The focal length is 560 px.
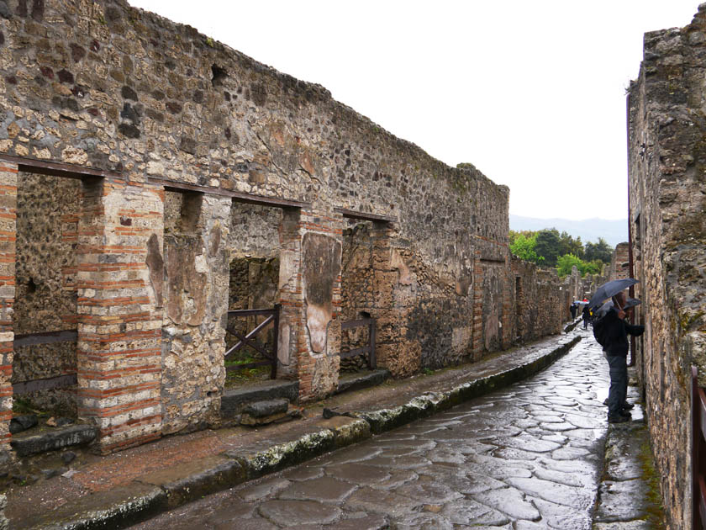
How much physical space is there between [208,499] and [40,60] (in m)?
3.28

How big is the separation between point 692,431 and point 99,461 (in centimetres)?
388

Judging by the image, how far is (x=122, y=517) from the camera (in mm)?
3344

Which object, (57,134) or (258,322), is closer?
(57,134)

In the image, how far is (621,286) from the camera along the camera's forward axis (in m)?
5.77

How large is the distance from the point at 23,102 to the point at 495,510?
4.21 metres

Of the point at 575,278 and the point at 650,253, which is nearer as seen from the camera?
the point at 650,253

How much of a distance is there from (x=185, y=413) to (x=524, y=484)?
9.53 ft

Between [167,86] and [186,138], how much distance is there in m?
0.46

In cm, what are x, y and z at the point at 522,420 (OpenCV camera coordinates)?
(189, 173, 625)

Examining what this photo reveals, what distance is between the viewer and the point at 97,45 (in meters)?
4.29

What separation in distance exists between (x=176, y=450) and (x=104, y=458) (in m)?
0.55

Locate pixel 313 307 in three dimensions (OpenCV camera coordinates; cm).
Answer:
(-47, 50, 654)

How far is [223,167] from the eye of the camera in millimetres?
5352

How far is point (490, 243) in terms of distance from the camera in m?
11.8

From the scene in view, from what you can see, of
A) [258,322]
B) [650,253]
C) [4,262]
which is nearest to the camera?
[4,262]

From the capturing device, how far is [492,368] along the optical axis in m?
9.08

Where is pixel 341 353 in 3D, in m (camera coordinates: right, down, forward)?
(-0.15, 1.17, 7.40)

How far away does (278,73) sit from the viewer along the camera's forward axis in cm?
600

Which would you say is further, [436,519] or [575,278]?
[575,278]

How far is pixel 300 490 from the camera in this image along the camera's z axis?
13.4ft

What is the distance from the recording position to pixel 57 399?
6184 millimetres

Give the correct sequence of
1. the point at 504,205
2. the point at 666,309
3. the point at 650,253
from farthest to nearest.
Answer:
1. the point at 504,205
2. the point at 650,253
3. the point at 666,309
